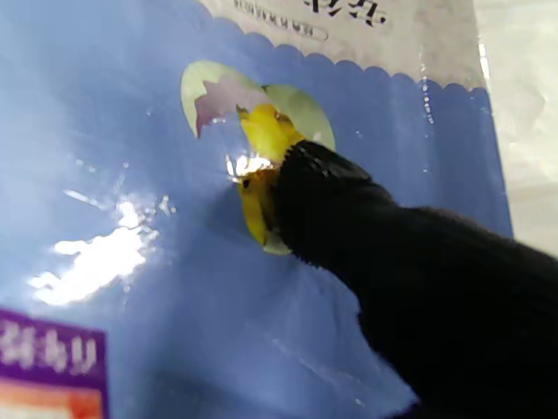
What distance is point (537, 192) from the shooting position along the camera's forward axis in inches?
20.90

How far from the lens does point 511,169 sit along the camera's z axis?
21.14 inches

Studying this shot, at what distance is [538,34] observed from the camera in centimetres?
59.9

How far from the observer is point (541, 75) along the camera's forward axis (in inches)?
22.92

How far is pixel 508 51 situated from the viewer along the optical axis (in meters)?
0.597

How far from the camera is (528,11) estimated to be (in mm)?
611
